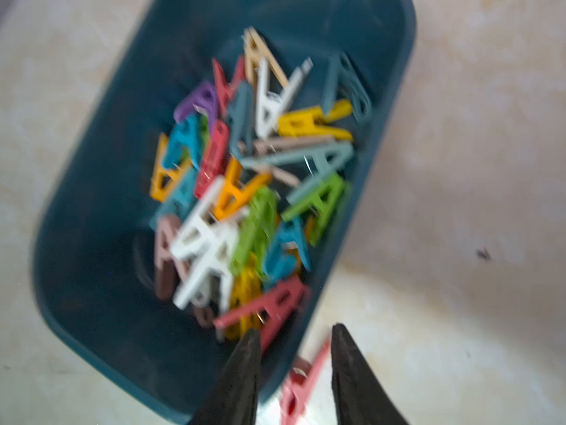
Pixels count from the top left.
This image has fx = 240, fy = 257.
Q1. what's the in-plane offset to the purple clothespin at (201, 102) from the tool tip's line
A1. For the TCP to aim directly at the purple clothespin at (201, 102), the required in-plane correction is 0.078 metres left and 0.073 metres up.

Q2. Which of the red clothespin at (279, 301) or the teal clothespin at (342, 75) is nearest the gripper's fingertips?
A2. Weighing the red clothespin at (279, 301) against the teal clothespin at (342, 75), the one closer to the hand is the red clothespin.

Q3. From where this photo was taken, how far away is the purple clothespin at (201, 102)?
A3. The z-distance from the camera to the purple clothespin at (201, 102) is 0.190 metres.

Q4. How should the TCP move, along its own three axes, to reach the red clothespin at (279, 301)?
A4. The hand-frame displacement from the fingertips to the red clothespin at (279, 301) is 0.012 metres left, 0.025 metres down and 0.044 metres forward.

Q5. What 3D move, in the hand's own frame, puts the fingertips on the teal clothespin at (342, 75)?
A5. Measured from the fingertips in the gripper frame, the teal clothespin at (342, 75) lies 0.034 metres right, 0.091 metres up and 0.146 metres forward.

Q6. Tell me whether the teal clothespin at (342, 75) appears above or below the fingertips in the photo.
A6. The teal clothespin at (342, 75) appears above the fingertips in the photo.

